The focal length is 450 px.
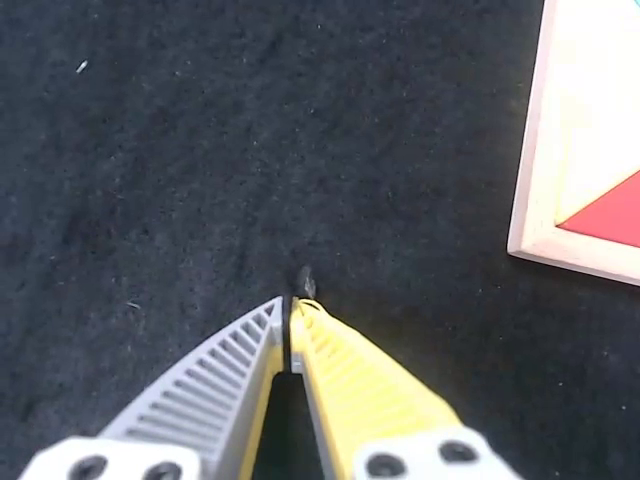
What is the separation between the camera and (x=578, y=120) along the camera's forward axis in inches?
5.88

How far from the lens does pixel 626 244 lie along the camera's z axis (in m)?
0.146

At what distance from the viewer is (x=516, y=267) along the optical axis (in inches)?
5.75

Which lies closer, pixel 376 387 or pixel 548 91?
pixel 376 387

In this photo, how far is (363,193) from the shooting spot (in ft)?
0.476

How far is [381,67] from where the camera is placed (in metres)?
0.150

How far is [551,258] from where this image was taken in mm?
144

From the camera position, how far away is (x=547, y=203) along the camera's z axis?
14.5 centimetres

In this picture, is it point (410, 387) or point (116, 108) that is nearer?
point (410, 387)

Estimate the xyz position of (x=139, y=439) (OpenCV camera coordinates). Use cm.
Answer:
(-2.8, 3.4, 7.6)

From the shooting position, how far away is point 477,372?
5.58 inches

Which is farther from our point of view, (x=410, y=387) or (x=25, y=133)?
(x=25, y=133)

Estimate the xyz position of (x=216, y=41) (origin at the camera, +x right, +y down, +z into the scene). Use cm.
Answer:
(-3.0, -6.2, 14.7)

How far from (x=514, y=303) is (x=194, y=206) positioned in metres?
0.105

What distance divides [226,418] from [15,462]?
90mm

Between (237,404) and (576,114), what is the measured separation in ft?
0.457

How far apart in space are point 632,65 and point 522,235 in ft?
0.237

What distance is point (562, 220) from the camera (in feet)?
0.476

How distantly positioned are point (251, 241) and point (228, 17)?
0.074 m

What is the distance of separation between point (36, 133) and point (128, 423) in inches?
4.02

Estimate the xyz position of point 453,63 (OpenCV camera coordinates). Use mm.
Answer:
(48, -57, 152)
